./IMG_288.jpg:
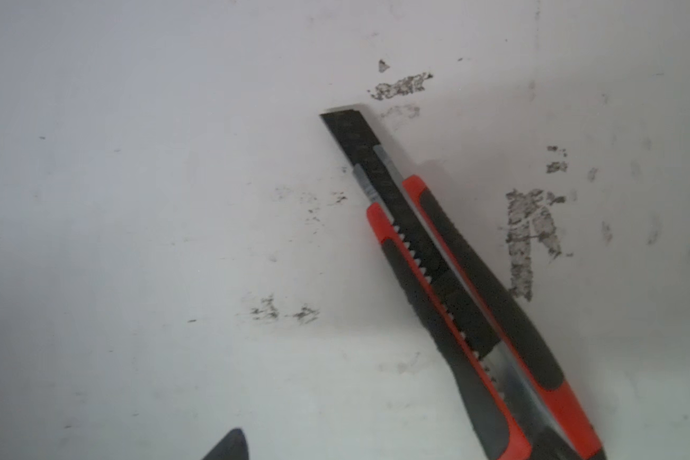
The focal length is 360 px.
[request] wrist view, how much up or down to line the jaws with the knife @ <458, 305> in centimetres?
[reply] 0.2 up
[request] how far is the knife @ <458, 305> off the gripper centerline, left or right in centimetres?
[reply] 2.8 right
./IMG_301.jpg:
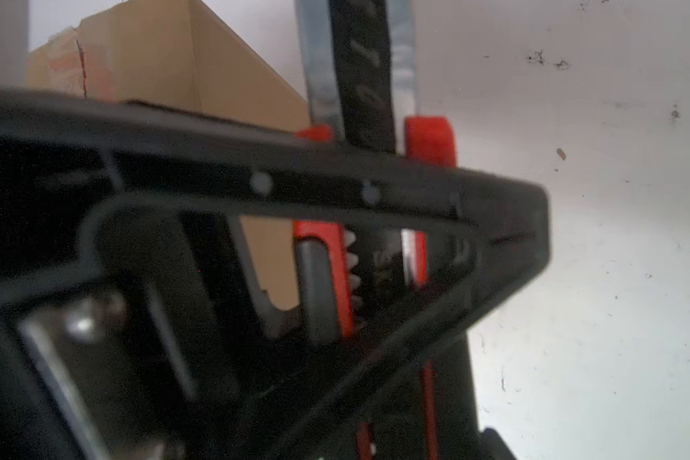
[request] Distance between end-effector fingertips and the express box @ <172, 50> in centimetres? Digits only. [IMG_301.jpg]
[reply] 18.5
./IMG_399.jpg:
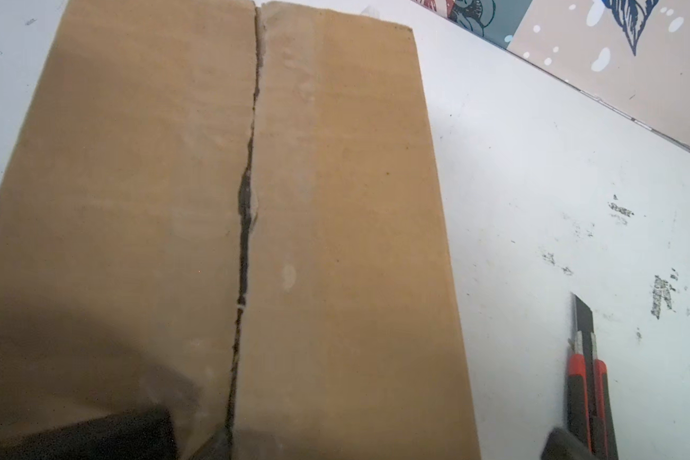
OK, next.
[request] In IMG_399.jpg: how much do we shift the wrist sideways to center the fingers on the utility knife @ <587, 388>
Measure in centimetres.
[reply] 16.1 right
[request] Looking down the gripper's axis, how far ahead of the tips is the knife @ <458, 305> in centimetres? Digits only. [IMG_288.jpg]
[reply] 5.6
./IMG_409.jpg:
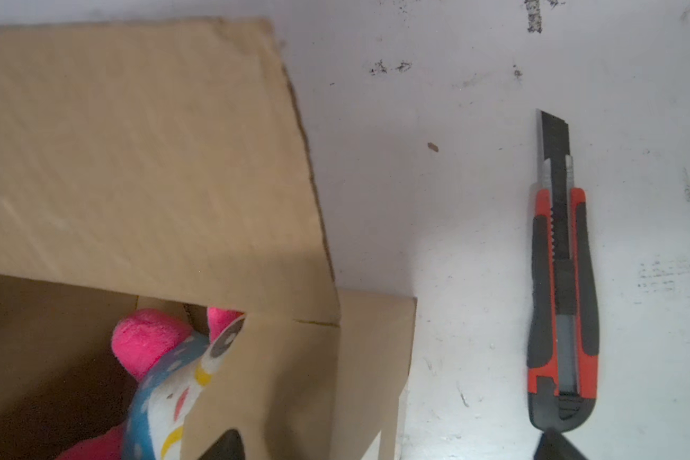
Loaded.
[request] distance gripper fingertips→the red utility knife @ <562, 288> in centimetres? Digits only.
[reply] 16.6
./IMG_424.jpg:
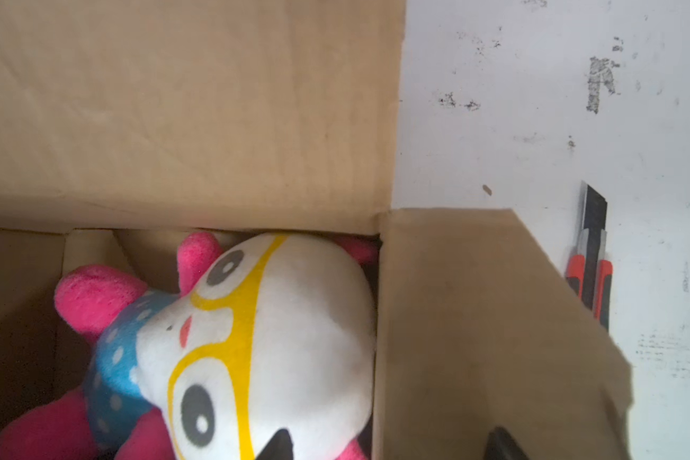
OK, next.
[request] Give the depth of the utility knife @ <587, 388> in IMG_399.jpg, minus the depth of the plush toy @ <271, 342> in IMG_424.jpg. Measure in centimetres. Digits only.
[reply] 15.2
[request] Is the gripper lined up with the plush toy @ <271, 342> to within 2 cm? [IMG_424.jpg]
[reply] Nope
